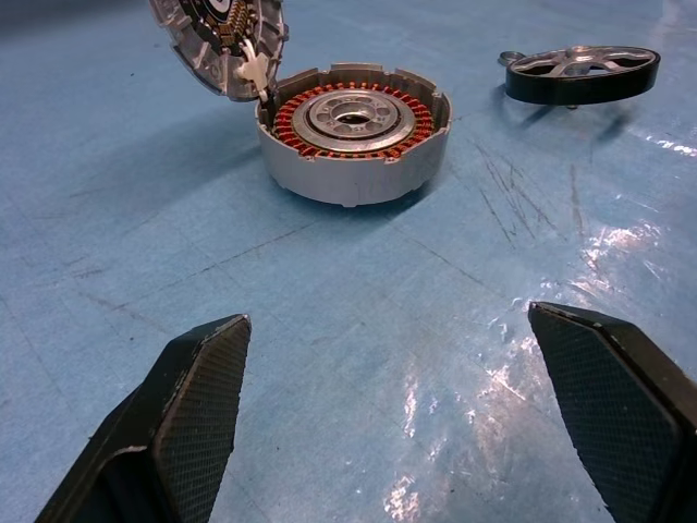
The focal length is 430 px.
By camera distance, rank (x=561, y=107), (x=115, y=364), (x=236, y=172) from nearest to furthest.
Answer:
(x=115, y=364), (x=236, y=172), (x=561, y=107)

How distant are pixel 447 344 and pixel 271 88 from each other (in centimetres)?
14.3

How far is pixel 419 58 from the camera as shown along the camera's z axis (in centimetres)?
30.2

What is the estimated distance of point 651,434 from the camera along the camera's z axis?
65 mm

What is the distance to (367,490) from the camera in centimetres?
12.2

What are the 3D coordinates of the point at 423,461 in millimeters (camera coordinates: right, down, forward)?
(22, 59, 128)

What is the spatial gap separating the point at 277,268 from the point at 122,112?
16.1 centimetres

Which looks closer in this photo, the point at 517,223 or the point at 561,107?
the point at 517,223

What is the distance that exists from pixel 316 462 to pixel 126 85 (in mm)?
266

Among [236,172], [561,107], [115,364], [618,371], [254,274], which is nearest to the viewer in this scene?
[618,371]

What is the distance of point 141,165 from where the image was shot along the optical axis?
0.720ft

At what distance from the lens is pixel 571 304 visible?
165 mm

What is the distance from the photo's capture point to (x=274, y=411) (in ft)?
0.449

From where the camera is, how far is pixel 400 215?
19.4 centimetres

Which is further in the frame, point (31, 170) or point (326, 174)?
point (31, 170)

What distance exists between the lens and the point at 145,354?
14.9cm

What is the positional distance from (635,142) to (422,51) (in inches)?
6.13

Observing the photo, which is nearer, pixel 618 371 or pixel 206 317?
pixel 618 371

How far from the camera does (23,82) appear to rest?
10.89 inches

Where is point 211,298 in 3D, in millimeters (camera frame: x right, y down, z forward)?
(-53, 12, 165)

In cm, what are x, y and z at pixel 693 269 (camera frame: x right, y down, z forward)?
(14.6, 0.1, 17.9)

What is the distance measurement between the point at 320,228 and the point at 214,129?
0.102 meters

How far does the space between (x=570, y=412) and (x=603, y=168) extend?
0.588ft
